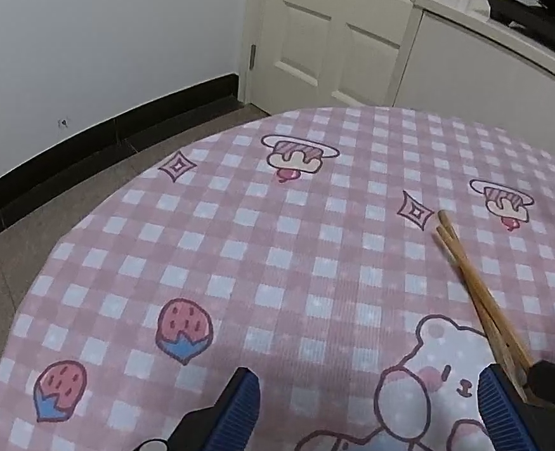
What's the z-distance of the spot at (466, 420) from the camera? 5.4 in.
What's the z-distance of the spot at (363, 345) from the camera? 6.5 in.
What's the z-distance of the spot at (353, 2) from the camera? 42.4 in.
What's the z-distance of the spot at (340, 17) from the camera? 45.1 in.
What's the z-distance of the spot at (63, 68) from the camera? 44.0 in.
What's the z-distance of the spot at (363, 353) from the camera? 6.4 in.
